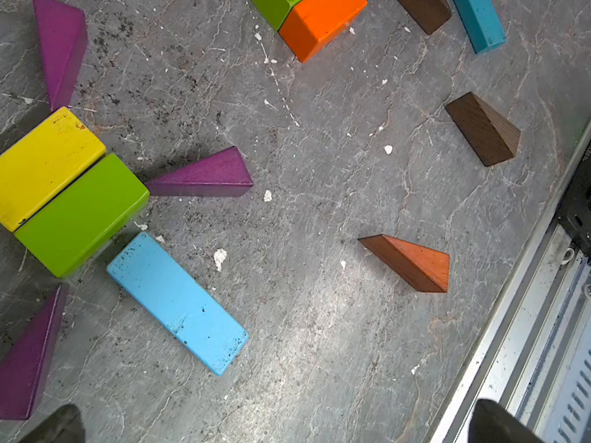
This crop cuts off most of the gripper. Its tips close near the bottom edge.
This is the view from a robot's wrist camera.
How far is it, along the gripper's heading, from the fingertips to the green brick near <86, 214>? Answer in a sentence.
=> The forward distance from the fingertips along the gripper's pointing direction to the green brick near <86, 214> is 4.4 inches.
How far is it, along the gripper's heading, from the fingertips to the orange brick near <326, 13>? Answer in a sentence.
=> The forward distance from the fingertips along the gripper's pointing direction to the orange brick near <326, 13> is 9.6 inches.
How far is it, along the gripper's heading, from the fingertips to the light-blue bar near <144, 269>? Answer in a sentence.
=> The forward distance from the fingertips along the gripper's pointing direction to the light-blue bar near <144, 269> is 4.6 inches.
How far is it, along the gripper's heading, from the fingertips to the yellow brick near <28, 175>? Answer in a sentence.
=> The forward distance from the fingertips along the gripper's pointing direction to the yellow brick near <28, 175> is 4.6 inches.
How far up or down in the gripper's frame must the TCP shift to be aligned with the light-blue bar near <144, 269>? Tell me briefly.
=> Shift 1.5 inches down.
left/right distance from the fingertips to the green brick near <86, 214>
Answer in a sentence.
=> The lateral move that lines the hand up with the green brick near <86, 214> is 3.8 inches to the left.
